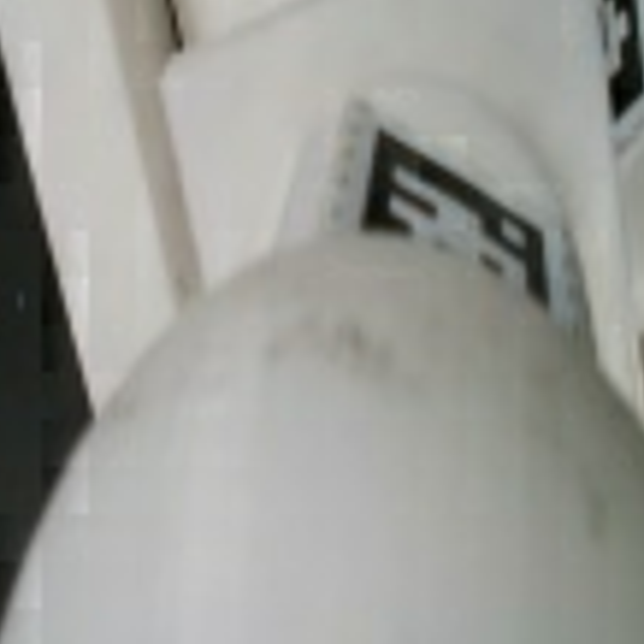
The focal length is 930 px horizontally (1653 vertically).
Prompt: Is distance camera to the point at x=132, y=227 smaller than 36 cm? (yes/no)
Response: yes

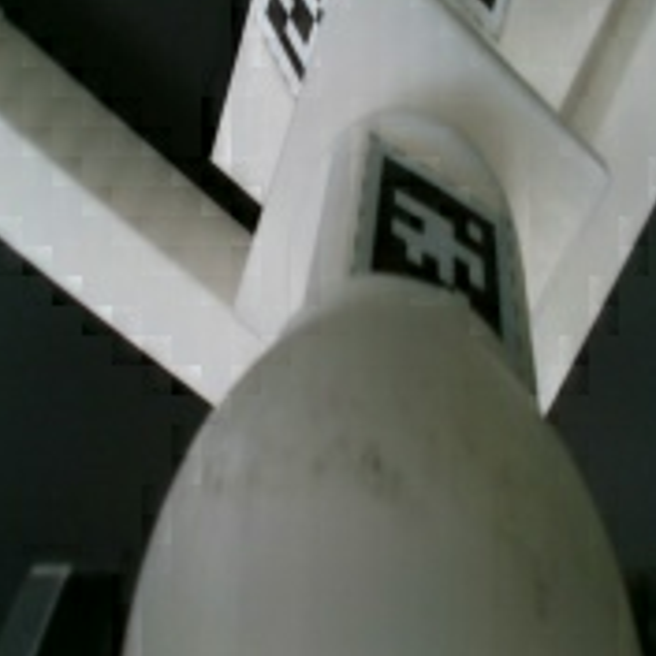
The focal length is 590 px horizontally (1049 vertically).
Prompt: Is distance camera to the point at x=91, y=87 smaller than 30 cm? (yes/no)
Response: yes

